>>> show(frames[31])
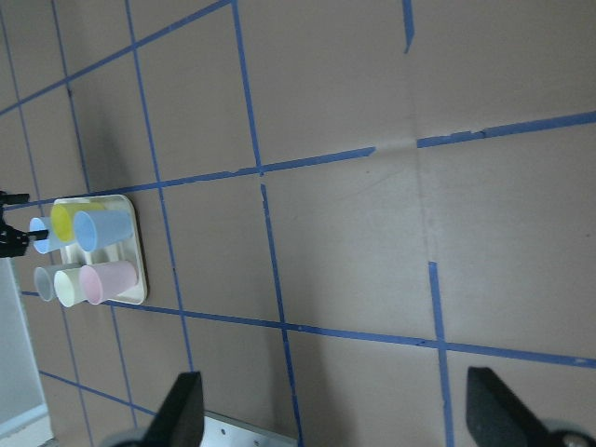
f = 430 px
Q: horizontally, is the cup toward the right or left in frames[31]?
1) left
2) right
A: 1
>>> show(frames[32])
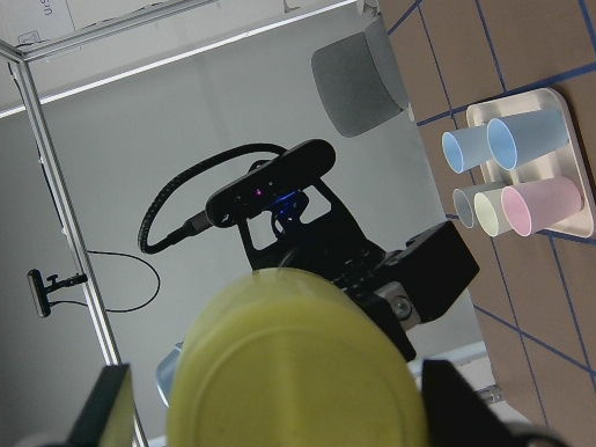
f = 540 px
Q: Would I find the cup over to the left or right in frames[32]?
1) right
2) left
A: 1
